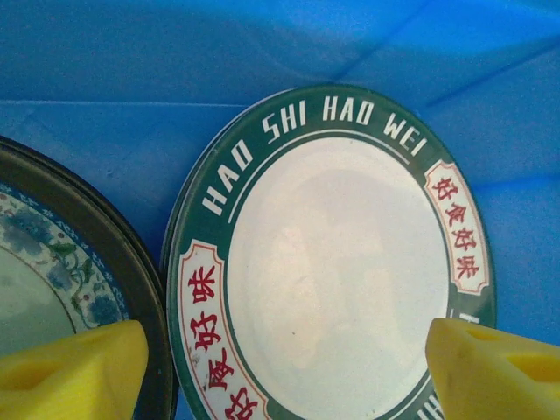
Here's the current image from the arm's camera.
**Question:** To set a cup down right next to the blue plastic bin at (119, 87), which side of the image should it go on, left or right?
A: left
B: right
**Answer:** A

**Question:** Which half of the photo, left or right, would you crop off to keep the part of the blue plastic bin at (119, 87)?
A: right
B: left
**Answer:** A

